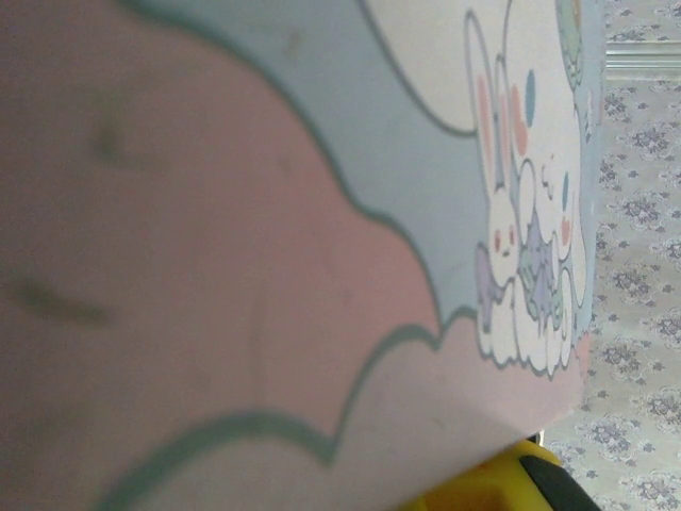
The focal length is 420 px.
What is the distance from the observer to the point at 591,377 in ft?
2.050

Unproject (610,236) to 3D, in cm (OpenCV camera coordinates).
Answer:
(41.7, -3.0, 65.3)

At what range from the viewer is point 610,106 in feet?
2.251

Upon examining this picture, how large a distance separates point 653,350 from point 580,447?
7.05 inches

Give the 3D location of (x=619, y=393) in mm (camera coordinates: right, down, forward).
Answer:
(405, 203, 610)

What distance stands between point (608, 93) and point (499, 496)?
820mm

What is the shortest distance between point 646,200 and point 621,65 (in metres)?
0.228

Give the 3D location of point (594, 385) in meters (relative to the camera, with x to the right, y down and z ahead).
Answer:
(0.374, 0.195, 0.621)

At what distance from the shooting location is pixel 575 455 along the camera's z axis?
2.010ft

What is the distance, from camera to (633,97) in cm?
67.7

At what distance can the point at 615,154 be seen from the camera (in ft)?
2.203

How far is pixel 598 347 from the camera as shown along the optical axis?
0.630 m

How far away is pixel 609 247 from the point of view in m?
0.650

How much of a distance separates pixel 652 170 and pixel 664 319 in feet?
0.763

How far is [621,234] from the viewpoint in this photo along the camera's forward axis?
64.8 centimetres

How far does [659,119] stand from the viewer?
660 mm

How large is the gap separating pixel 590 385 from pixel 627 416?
0.061 metres
